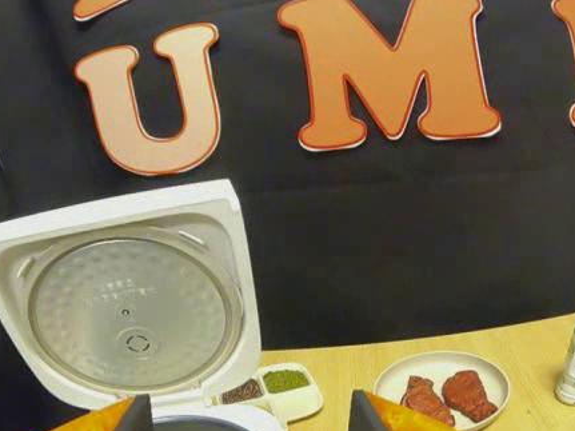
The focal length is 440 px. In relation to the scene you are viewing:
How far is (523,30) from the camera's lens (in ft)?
2.012

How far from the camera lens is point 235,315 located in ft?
1.192

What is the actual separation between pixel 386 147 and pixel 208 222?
0.490 m

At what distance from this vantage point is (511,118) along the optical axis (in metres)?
0.666

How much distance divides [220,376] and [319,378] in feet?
1.075

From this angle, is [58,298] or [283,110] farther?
[283,110]

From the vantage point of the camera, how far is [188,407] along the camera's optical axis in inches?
15.76

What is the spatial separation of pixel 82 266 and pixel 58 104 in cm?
69.5

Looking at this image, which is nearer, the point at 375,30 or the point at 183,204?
the point at 183,204

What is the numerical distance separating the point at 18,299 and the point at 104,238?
0.373 ft

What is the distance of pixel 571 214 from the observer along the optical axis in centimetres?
68.8

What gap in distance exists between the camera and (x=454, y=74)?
662 millimetres

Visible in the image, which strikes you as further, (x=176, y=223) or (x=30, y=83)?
(x=30, y=83)

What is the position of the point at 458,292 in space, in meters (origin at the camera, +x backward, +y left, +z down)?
(-0.777, -0.338, 0.168)

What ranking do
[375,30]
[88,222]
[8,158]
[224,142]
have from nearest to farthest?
[88,222], [375,30], [224,142], [8,158]

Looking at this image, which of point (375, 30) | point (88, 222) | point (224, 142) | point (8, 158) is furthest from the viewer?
point (8, 158)

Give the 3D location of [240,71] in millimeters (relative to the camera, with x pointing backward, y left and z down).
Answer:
(-730, 80, -297)

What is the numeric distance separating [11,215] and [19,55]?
45.0 centimetres

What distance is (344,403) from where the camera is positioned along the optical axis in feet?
1.913

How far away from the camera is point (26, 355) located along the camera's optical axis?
335 mm

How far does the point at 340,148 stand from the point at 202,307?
0.476 metres

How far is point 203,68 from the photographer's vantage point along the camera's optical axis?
74.0cm

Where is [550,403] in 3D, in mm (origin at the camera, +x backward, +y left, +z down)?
(-465, -383, 293)
